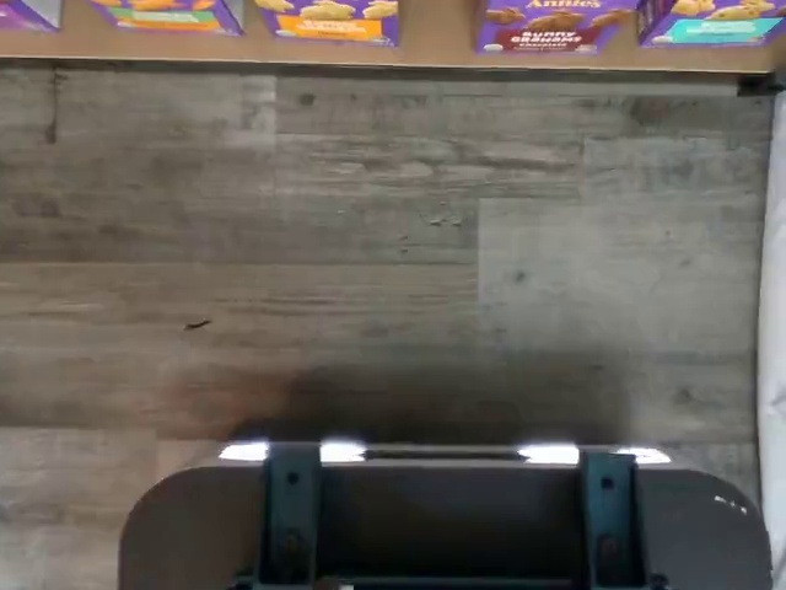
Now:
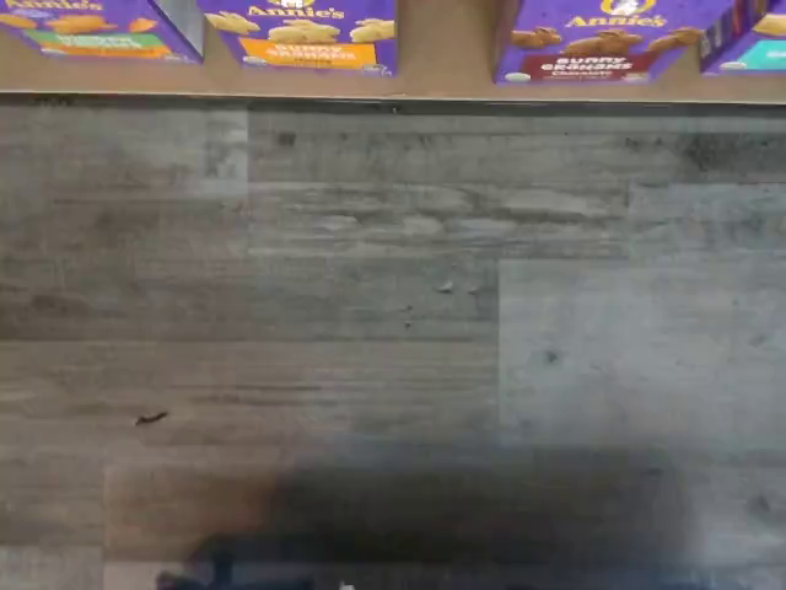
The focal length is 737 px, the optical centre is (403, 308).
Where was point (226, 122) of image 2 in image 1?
[258, 85]
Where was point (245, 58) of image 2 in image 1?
[277, 31]
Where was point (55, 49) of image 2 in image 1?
[128, 23]
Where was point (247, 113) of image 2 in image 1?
[275, 78]
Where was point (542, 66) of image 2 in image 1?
[511, 39]
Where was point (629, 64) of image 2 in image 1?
[579, 37]
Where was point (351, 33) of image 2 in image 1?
[364, 11]
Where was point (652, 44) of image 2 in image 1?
[594, 21]
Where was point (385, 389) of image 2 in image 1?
[385, 302]
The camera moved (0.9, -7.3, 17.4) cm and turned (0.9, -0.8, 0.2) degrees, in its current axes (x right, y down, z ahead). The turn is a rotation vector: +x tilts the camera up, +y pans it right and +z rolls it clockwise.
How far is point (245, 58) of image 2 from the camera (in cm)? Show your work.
Match in image 1: (277, 31)
Lens distortion: small
Corrected for the turn = (277, 31) rotated by (-0.9, 0.8, -0.2) degrees = (287, 45)
Shift in x = 287 − 245 = 42 px
Pixels from centre = 287 − 403 = -116 px
Depth = (focal length × move right − pixels from centre × move ahead) ÷ shift = (737 × 0.9 − (-116) × 17.4) ÷ 42 = (663.3 − (-2018.4)) ÷ 42 = 2681.7 ÷ 42 = 63.8 cm
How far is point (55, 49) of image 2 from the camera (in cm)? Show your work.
Match in image 1: (128, 23)
Lens distortion: small
Corrected for the turn = (128, 23) rotated by (-0.9, 0.8, -0.2) degrees = (140, 39)
Shift in x = 140 − 55 = 85 px
Pixels from centre = 140 − 403 = -263 px
Depth = (focal length × move right − pixels from centre × move ahead) ÷ shift = (737 × 0.9 − (-263) × 17.4) ÷ 85 = (663.3 − (-4576.2)) ÷ 85 = 5239.5 ÷ 85 = 61.6 cm
